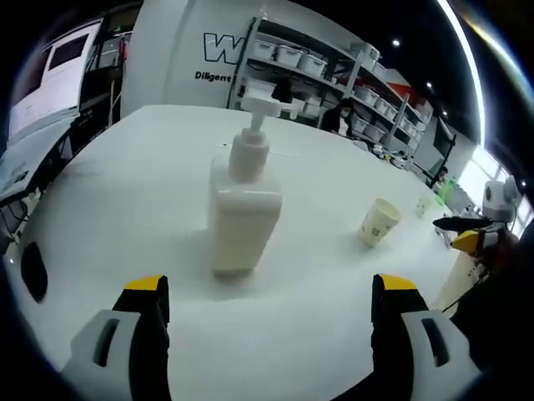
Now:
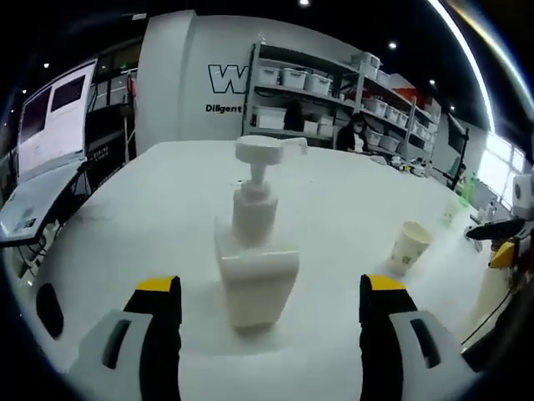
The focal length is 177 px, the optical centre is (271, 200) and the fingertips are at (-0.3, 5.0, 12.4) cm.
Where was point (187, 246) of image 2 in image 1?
[173, 198]
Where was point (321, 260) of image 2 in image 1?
[296, 221]
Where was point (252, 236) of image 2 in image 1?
[246, 173]
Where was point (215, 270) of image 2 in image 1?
[204, 216]
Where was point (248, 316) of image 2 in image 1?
[229, 258]
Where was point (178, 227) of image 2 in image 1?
[165, 182]
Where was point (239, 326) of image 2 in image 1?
[219, 270]
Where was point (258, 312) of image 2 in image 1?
[239, 254]
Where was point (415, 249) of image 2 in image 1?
[384, 223]
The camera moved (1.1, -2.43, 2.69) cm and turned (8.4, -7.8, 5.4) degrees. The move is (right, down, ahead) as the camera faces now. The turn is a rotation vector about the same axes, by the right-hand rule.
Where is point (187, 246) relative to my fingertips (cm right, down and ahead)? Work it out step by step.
Match in image 1: (173, 198)
Lens distortion: too large to triangulate
Depth by eye ≈ 27.1 cm
Right of the camera ≈ -14.4 cm
Down from the camera ≈ 7.7 cm
Offset = (right, down, depth) − fingertips = (-14.4, 7.7, 27.1) − (-0.3, 5.0, 12.4) = (-14.1, 2.7, 14.7) cm
If I closed now, would that point be between the fingertips? no
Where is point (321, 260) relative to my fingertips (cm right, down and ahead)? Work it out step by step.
Match in image 1: (296, 221)
Lens distortion: too large to triangulate
Depth by eye ≈ 28.3 cm
Right of the camera ≈ 8.6 cm
Down from the camera ≈ 10.2 cm
Offset = (right, down, depth) − fingertips = (8.6, 10.2, 28.3) − (-0.3, 5.0, 12.4) = (8.9, 5.2, 15.9) cm
If I closed now, would that point be between the fingertips? no
